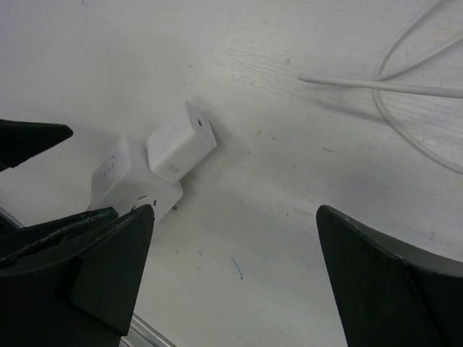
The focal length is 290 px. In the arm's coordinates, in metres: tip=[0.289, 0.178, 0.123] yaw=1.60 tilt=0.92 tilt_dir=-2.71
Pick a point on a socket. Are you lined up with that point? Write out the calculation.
Socket: at (126, 181)
Spot straight below the gripper: (295, 191)
Error right in the image ≈ -0.120 m
Error up in the image ≈ 0.011 m
Image right, in the arm's axes = (cos(yaw), sin(yaw)) = (cos(1.60), sin(1.60)) = (-0.029, 1.000)
Image up, in the arm's axes = (-sin(yaw), cos(yaw)) = (-1.000, -0.029)
Move = error right * image right + error up * image up = -0.120 * (-0.029, 1.000) + 0.011 * (-1.000, -0.029) = (-0.008, -0.120) m
Goal = tip + move = (0.289, 0.178) + (-0.008, -0.120) = (0.281, 0.058) m
Distance to move = sqrt((-0.008)^2 + (-0.120)^2) = 0.120 m
Lined up (within 0.02 m)? 0.120 >= 0.02, so no
